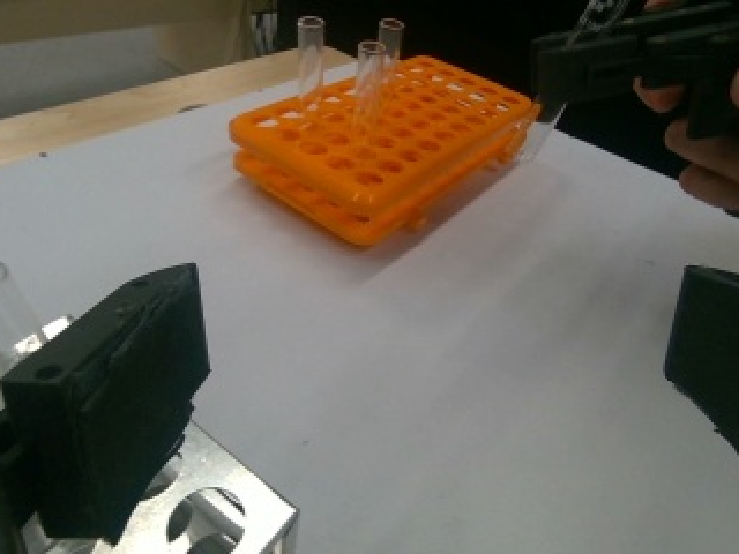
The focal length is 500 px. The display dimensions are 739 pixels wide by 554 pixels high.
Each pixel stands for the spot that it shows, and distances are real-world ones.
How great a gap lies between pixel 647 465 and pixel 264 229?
0.253 meters

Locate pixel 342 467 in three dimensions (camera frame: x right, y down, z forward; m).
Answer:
(-0.011, 0.082, 0.217)

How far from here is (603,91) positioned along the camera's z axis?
0.215m

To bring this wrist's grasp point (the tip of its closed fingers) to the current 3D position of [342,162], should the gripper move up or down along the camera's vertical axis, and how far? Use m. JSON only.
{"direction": "up", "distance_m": 0.074}

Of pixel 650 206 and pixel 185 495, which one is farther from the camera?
pixel 650 206

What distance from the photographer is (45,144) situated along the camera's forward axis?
398mm

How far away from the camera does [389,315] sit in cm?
28.8

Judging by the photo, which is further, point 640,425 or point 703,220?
point 703,220

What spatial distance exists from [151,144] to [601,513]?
1.232ft

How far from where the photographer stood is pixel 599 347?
29.2 centimetres

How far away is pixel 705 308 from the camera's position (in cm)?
8.3

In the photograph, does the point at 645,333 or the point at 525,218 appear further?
the point at 525,218

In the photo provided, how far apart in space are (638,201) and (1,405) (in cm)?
45.2

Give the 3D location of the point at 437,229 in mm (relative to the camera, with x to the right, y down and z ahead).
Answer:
(49, -34, 356)

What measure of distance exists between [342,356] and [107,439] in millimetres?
198

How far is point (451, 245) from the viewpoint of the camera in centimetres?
34.4

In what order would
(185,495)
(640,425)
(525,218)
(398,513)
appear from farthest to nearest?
(525,218) > (640,425) > (398,513) > (185,495)

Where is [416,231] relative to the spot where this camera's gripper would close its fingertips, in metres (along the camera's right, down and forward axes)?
(0.020, -0.033, 0.239)

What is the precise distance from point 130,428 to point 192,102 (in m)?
0.474

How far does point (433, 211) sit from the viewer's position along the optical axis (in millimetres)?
372

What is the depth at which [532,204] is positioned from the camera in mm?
399

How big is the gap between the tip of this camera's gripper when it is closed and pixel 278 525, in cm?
7.3

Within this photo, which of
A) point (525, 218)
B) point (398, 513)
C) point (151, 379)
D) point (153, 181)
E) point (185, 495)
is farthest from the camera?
point (525, 218)

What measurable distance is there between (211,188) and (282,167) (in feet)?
0.226

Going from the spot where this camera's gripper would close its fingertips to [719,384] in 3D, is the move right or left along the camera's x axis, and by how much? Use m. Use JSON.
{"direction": "right", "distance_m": 0.045}

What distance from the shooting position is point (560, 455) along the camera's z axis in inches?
9.22

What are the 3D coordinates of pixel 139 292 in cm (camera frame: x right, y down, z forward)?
(-3.6, 0.2, 8.0)
